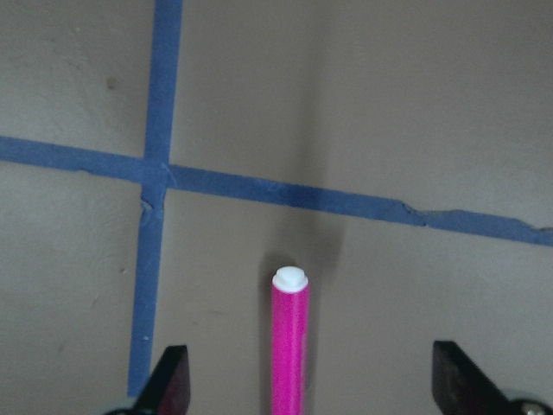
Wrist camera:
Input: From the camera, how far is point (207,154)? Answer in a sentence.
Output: The distance between the lens and point (207,154) is 161 mm.
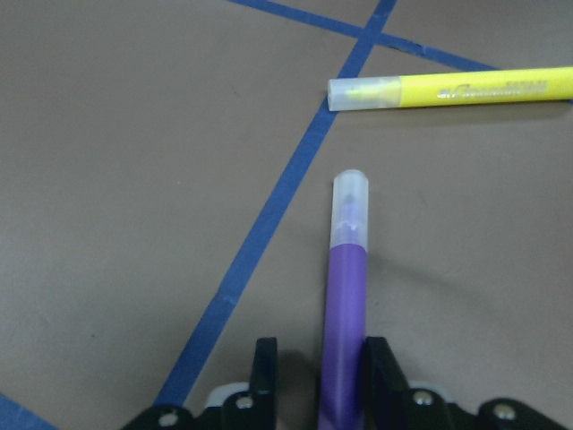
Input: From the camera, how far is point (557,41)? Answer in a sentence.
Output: The distance between the lens and point (557,41) is 240 mm.
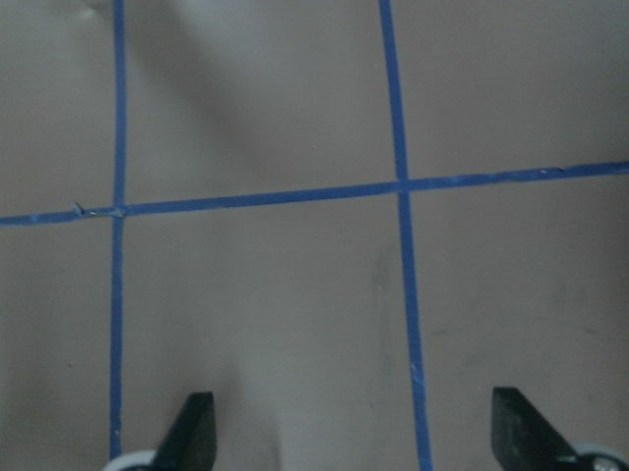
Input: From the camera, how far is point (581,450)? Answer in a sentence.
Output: The distance between the lens and point (581,450) is 333 mm.
